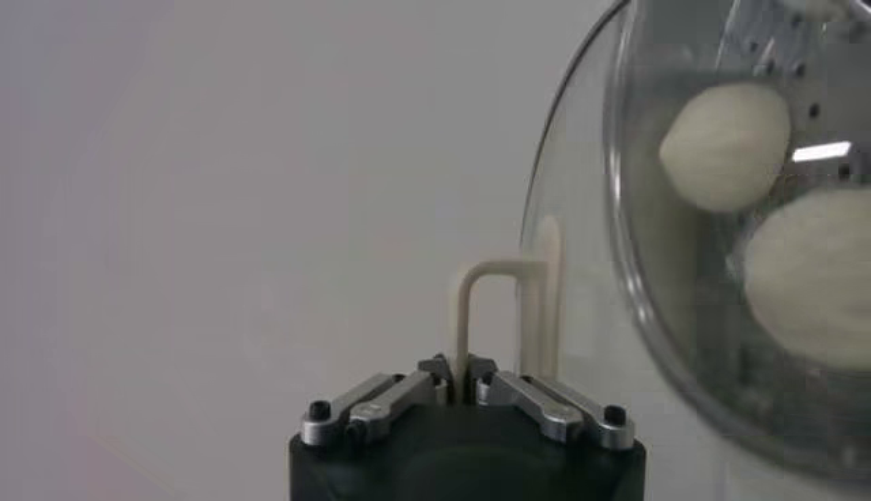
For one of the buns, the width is 6.1cm.
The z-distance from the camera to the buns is 24.5cm.
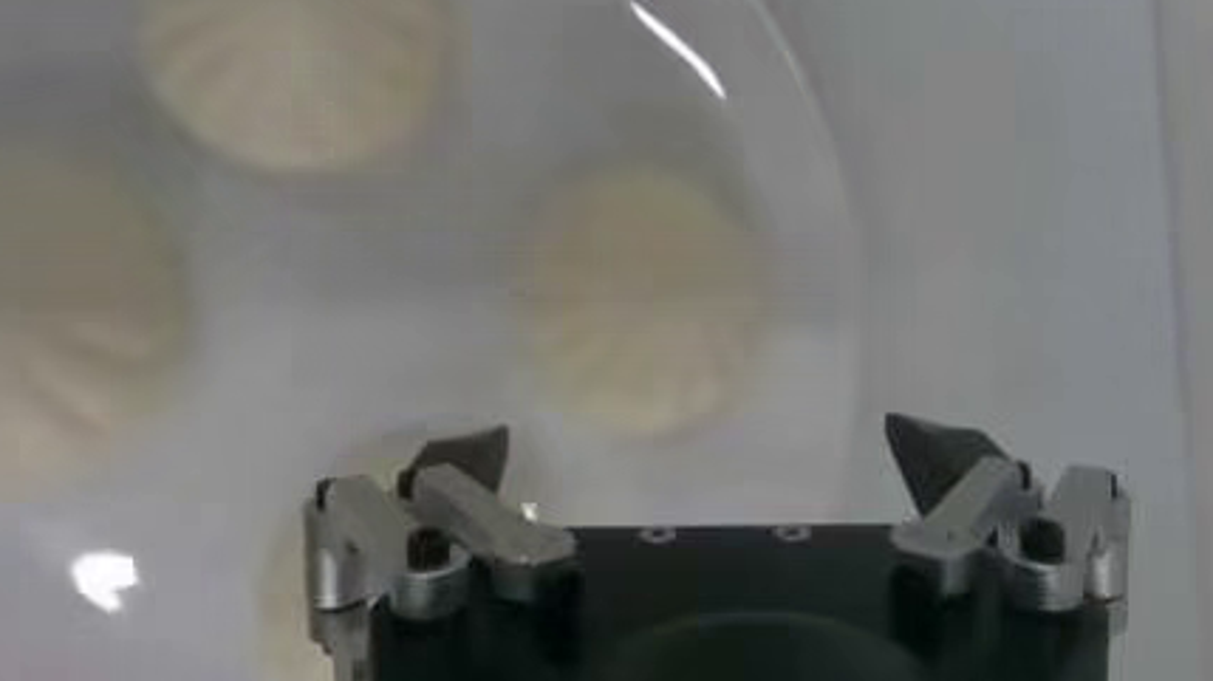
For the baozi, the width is 8.4cm.
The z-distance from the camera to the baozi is 30.1cm.
